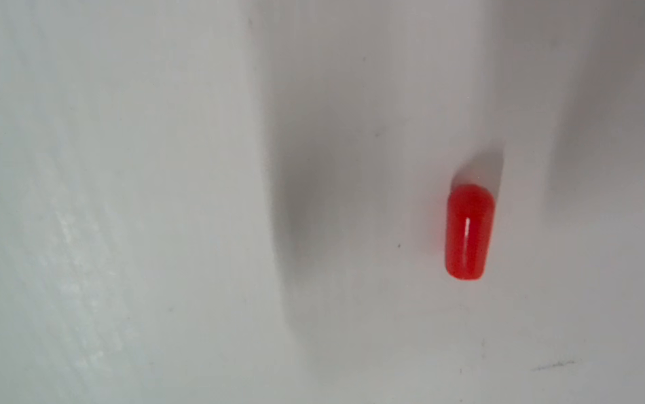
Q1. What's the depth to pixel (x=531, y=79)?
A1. It's roughly 0.101 m from the lens.

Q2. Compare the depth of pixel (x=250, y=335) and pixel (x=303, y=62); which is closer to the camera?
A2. It looks like pixel (x=303, y=62) is nearer.

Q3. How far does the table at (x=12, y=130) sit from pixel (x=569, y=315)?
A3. Somewhere around 0.157 m.

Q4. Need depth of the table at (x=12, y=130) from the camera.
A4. Estimated at 0.094 m.

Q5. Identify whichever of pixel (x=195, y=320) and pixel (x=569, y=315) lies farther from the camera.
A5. The more distant is pixel (x=569, y=315).

